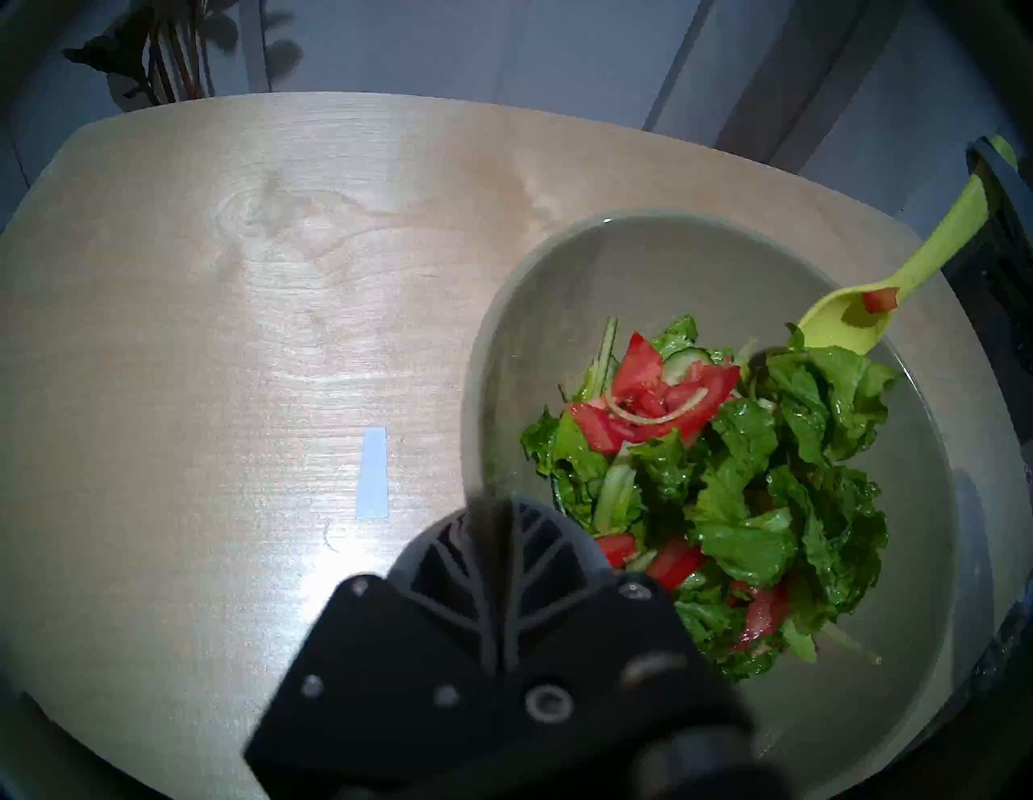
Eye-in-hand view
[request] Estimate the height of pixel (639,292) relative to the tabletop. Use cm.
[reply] 7.1 cm.
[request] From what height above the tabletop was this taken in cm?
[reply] 19.2 cm.
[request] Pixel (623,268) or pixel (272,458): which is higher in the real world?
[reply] Pixel (623,268).
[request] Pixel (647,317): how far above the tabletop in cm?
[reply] 6.2 cm.
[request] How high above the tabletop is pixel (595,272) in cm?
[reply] 8.2 cm.
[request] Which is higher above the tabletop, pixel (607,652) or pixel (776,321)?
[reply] Pixel (607,652).
